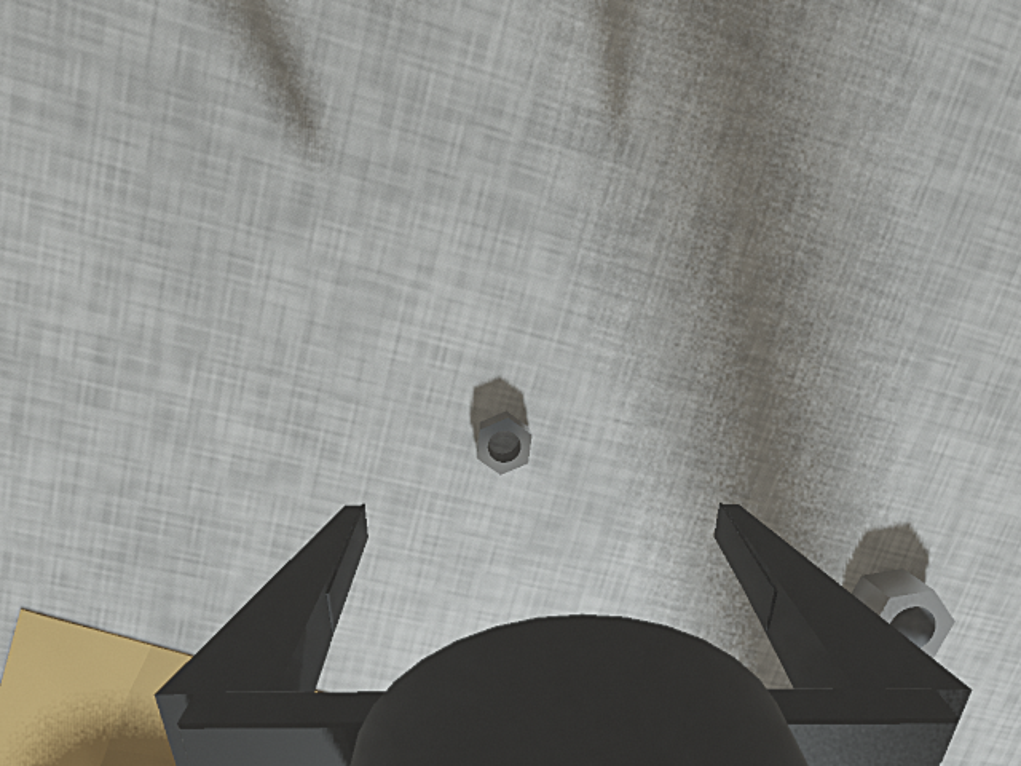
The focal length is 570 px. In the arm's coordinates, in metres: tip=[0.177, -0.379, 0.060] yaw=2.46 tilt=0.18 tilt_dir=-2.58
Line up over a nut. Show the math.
Nut: pixel (503, 458)
Where the gripper would land: (517, 433)
Error right in the picture ≈ -0.007 m
Error up in the picture ≈ -0.008 m
Picture right, in the arm's axes = (cos(yaw), sin(yaw)) = (cos(2.46), sin(2.46)) = (-0.777, 0.630)
Picture up, in the arm's axes = (-sin(yaw), cos(yaw)) = (-0.630, -0.777)
Move = error right × picture right + error up × picture up = -0.007 × (-0.777, 0.630) + (-0.008) × (-0.630, -0.777) = (0.010, 0.002) m
Goal = tip + move = (0.177, -0.379) + (0.010, 0.002) = (0.187, -0.377) m
Distance to move = √(0.010² + 0.002²) = 0.010 m
Lined up to begin with (within 0.02 m)? 0.010 < 0.02, so yes
